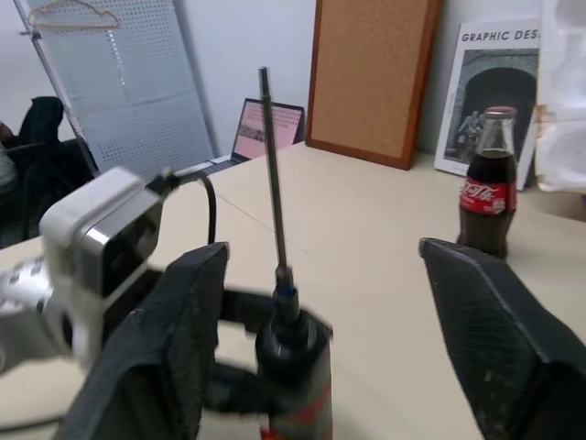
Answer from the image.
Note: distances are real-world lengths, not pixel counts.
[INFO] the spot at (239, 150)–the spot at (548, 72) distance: 105.5 centimeters
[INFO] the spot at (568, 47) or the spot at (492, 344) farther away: the spot at (568, 47)
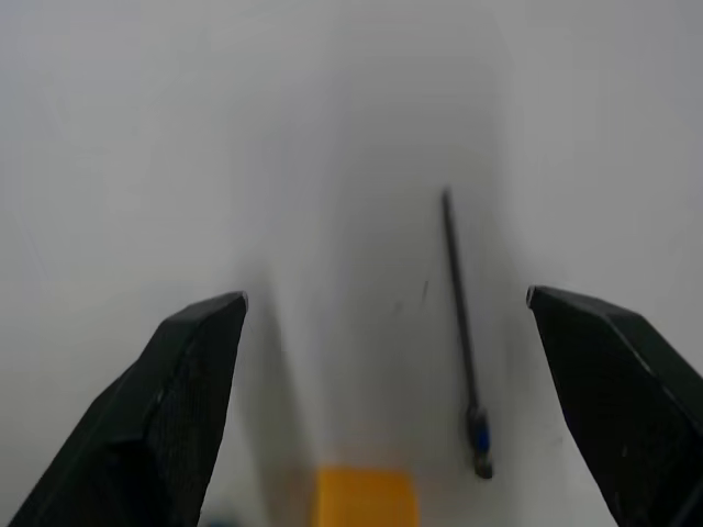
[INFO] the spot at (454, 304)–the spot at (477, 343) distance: 1.5 centimeters
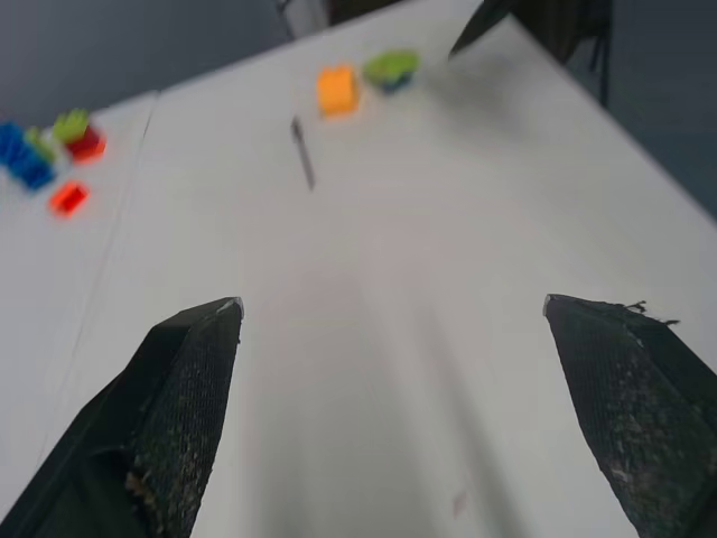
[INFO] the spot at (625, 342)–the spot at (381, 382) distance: 15.7 centimeters
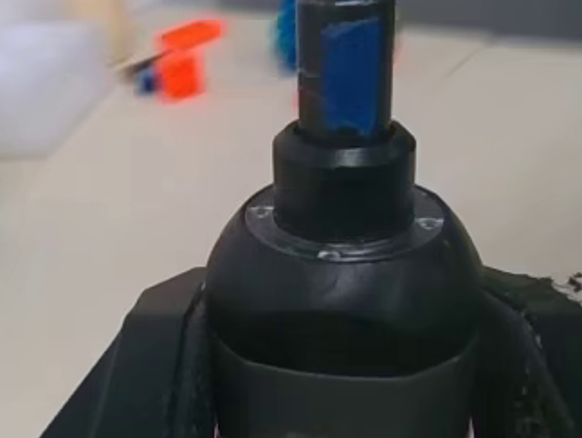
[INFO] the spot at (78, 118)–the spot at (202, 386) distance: 50.5 centimeters
